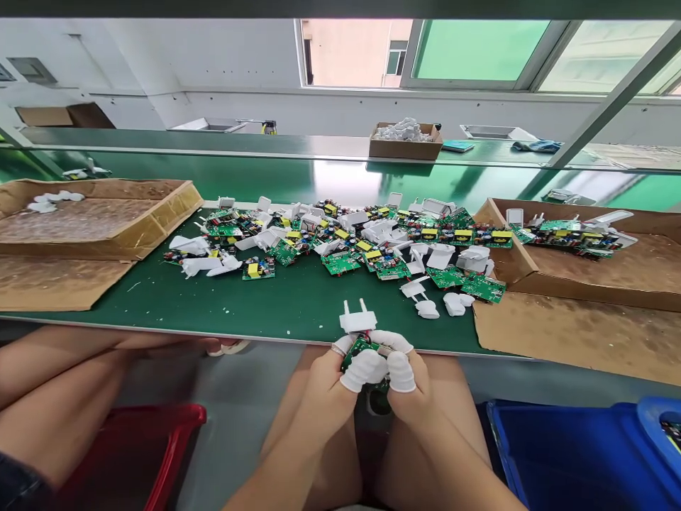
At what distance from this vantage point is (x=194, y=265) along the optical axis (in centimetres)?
34.9

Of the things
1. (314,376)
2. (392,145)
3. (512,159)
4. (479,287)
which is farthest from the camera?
(512,159)

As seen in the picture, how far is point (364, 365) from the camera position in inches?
7.17

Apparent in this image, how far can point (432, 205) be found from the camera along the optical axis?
1.333ft

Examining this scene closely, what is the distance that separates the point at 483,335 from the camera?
284 millimetres

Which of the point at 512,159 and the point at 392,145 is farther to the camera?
the point at 512,159

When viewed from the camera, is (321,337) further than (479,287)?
No

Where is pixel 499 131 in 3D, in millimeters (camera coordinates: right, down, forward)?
(884, -915, 1241)

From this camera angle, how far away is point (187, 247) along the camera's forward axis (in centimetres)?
35.1

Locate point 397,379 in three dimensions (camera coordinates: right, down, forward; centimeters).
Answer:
(4.6, 13.4, 18.1)

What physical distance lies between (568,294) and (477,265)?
0.131 m

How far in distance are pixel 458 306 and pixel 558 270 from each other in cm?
23.0

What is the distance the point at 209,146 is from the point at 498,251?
1873mm

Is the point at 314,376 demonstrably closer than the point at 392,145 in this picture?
Yes

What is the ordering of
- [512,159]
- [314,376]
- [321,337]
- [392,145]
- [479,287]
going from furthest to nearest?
[512,159] > [392,145] > [479,287] > [321,337] > [314,376]

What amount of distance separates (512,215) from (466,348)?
0.343 m

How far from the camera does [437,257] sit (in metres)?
0.359

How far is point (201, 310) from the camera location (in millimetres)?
316

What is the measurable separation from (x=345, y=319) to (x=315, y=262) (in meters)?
0.189

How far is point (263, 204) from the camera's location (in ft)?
1.562

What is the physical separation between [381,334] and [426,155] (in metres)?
0.872

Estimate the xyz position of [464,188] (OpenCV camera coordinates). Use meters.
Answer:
(1.425, -1.030, 2.575)

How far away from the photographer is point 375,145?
31.68 inches
